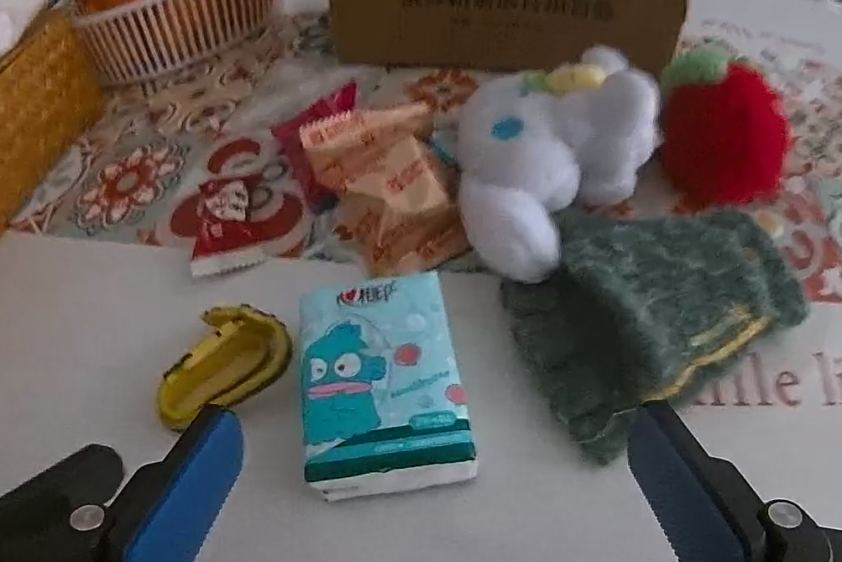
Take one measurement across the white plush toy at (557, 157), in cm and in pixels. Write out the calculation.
Actual span ≈ 7.6 cm
Opposite edges: (484, 84), (603, 204)
Apparent span = √((603 - 484)² + (204 - 84)²) = 169 px
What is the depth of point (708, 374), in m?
0.17
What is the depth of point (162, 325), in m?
0.21
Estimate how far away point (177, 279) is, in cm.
22.7
